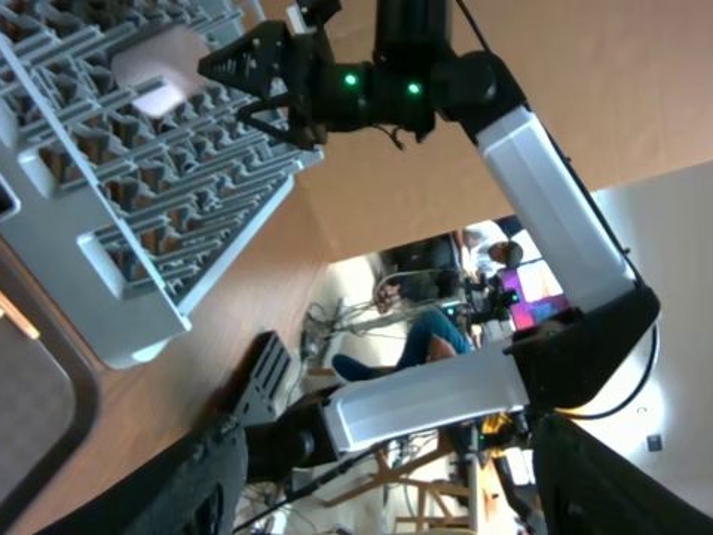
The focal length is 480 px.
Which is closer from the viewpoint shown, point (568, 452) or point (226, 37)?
point (568, 452)

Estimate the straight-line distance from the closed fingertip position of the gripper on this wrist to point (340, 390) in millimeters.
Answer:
416

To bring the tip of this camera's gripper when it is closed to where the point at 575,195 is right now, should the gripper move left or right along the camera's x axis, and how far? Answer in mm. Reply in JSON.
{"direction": "right", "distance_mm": 178}

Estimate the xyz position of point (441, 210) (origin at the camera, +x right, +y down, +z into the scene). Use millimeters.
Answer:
(171, -113, 950)

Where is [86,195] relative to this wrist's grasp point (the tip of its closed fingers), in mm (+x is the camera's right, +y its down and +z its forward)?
(-206, -88, 276)

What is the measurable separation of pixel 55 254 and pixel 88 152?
13.6cm

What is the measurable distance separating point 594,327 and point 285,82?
1.109ft

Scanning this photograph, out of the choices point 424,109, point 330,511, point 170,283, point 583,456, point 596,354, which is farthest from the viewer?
point 330,511

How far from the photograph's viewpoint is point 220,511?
0.290 ft

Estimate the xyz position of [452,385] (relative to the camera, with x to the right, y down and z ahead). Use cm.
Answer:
(9.1, 11.1, 45.0)

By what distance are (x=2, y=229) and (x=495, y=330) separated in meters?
2.404

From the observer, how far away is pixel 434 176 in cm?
91.5

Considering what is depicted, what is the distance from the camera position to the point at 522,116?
391 millimetres

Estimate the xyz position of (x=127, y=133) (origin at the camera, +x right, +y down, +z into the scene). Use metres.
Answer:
(-0.247, -0.146, 0.536)

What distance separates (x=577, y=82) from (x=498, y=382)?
0.599 meters

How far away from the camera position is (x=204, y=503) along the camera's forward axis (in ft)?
0.272

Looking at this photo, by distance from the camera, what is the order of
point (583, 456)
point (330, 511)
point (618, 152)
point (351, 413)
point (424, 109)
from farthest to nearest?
point (330, 511) > point (618, 152) > point (351, 413) > point (424, 109) > point (583, 456)

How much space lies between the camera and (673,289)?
3.586 meters

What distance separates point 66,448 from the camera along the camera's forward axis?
15.78 inches

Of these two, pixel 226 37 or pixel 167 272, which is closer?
pixel 167 272

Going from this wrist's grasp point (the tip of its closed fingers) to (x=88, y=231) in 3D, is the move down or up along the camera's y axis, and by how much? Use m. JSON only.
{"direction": "up", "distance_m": 0.062}

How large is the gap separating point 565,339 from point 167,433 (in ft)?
1.320

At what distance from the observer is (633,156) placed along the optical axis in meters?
0.831

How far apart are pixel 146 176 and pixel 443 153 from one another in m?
0.530

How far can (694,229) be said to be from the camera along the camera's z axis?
333.7 centimetres

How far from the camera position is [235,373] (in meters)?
0.638

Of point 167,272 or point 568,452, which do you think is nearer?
point 568,452
